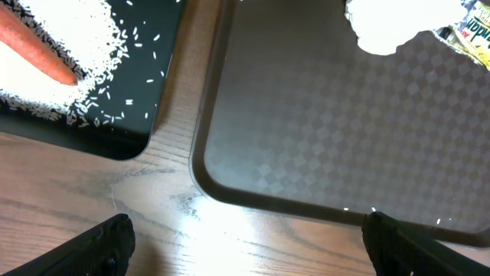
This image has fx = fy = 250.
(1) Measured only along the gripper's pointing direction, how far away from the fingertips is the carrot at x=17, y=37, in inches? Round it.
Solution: 6 in.
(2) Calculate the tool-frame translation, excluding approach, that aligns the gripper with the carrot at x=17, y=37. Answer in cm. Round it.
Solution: To line the gripper up with the carrot at x=17, y=37 in its own frame, it should move 19 cm to the left and 6 cm up.
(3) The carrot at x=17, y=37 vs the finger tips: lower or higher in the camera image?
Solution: The carrot at x=17, y=37 is higher in the camera image.
